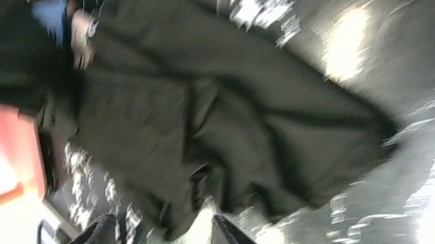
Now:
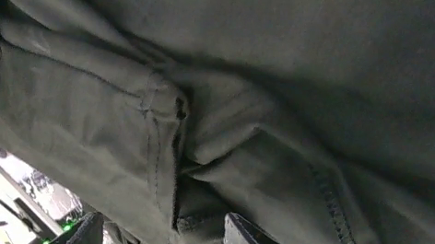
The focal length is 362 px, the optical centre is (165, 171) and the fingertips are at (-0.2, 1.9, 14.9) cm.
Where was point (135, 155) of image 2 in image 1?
[165, 125]
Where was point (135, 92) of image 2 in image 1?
[165, 93]
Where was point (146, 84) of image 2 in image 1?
[172, 87]
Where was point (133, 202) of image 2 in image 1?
[161, 164]
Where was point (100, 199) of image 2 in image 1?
[141, 170]
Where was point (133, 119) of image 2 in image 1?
[164, 106]
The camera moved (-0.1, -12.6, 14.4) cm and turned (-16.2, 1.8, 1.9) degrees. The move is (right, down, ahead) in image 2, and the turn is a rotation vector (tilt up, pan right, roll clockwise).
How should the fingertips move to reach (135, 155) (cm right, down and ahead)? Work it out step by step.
In image 1: (165, 125)
Lens distortion: small
Without the rotation = (165, 125) rotated by (16.2, -1.8, -1.9) degrees = (150, 14)
Parallax in y = 14 - 155 = -141 px
Pixels from centre = 14 - 171 = -157 px
Depth = (focal length × move down - pixels from centre × move ahead) / parallax = (362 × (-12.6) - (-157) × 14.4) / (-141) = (-4561.2 - (-2260.8)) / (-141) = -2300.4 / (-141) = 16.3 cm
Right of the camera = (x - centre x) × depth / focal length = (135 - 165) × 16.3 / 362 = -1.4 cm
Down from the camera = (y - centre y) × depth / focal length = (155 - 171) × 16.3 / 362 = -0.7 cm
From the fingertips = (right, down, depth) - fingertips = (-1.4, -0.7, 16.3) - (-0.2, 1.9, 14.9) = (-1.2, -2.6, 1.4) cm
Is that point where the fingertips would close? no
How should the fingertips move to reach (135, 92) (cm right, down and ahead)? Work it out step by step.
In image 1: (165, 93)
Lens distortion: small
Without the rotation = (165, 93) rotated by (16.2, -1.8, -1.9) degrees = (148, -24)
Parallax in y = -24 - 92 = -116 px
Pixels from centre = -24 - 171 = -195 px
Depth = (focal length × move down - pixels from centre × move ahead) / parallax = (362 × (-12.6) - (-195) × 14.4) / (-116) = (-4561.2 - (-2808)) / (-116) = -1753.2 / (-116) = 15.1 cm
Right of the camera = (x - centre x) × depth / focal length = (135 - 165) × 15.1 / 362 = -1.3 cm
Down from the camera = (y - centre y) × depth / focal length = (92 - 171) × 15.1 / 362 = -3.3 cm
From the fingertips = (right, down, depth) - fingertips = (-1.3, -3.3, 15.1) - (-0.2, 1.9, 14.9) = (-1.1, -5.2, 0.2) cm
Is that point where the fingertips would close? no
